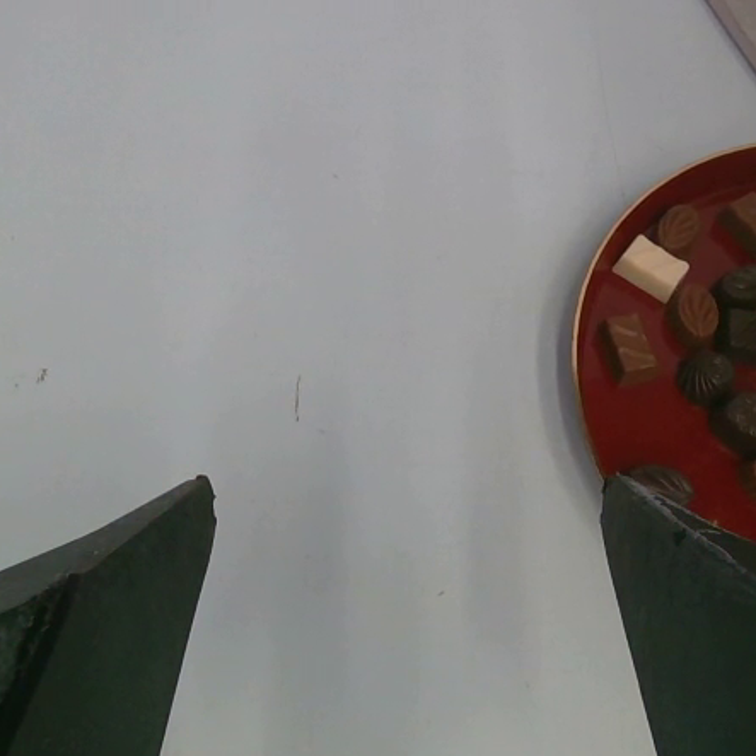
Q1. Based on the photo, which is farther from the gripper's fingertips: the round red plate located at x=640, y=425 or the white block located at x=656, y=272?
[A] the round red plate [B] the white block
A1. [B] the white block

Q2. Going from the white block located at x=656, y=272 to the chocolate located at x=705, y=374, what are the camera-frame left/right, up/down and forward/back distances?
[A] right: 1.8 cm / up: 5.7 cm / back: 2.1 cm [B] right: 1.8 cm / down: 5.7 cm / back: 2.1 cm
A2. [B] right: 1.8 cm / down: 5.7 cm / back: 2.1 cm

